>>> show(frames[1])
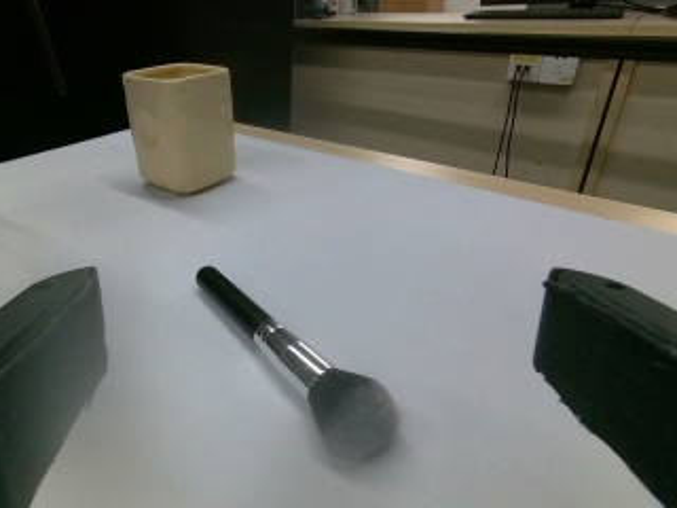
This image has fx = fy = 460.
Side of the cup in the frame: left.
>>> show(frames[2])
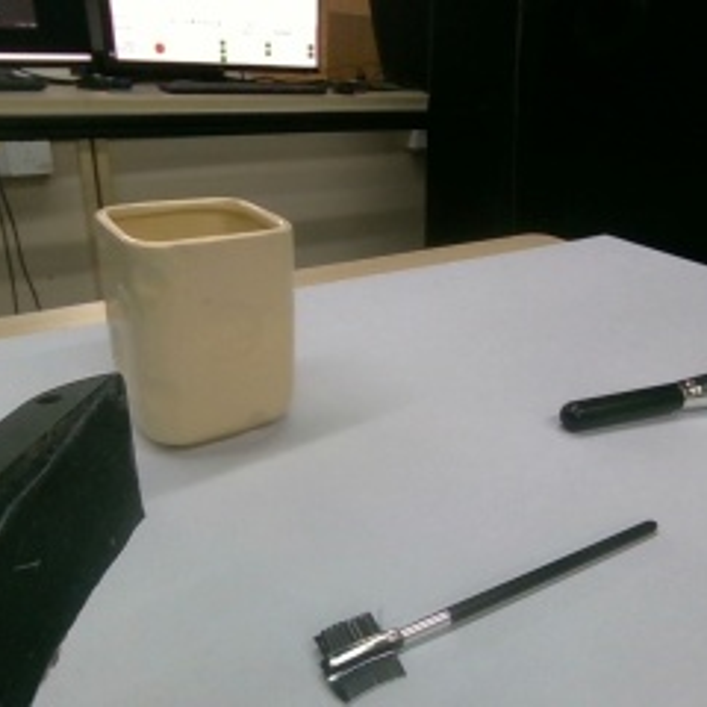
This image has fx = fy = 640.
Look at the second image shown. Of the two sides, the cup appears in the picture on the left.
